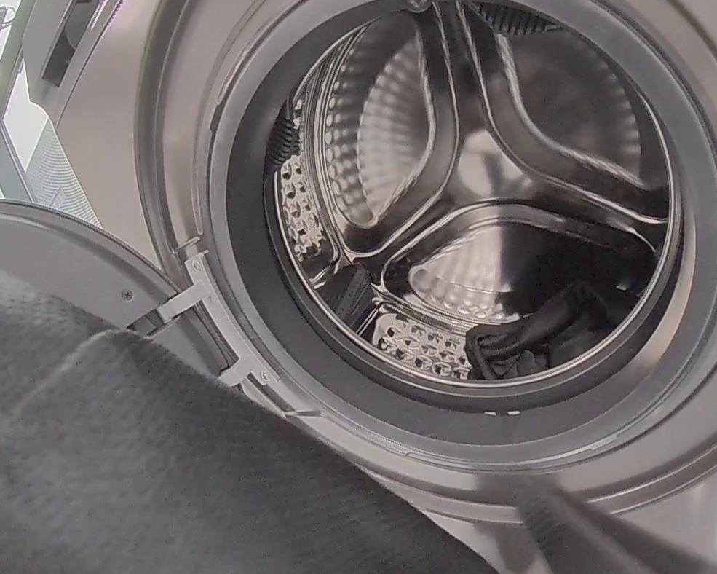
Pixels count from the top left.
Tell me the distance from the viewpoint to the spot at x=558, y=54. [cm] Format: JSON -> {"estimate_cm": 34.8}
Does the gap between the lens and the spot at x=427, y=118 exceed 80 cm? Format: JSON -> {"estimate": false}
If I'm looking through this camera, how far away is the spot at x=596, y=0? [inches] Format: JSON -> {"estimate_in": 4.4}
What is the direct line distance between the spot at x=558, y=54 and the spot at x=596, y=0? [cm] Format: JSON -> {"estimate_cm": 30.3}
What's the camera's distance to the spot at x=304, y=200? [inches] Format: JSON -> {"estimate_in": 20.8}
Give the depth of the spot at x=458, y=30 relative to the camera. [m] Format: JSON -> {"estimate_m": 0.372}
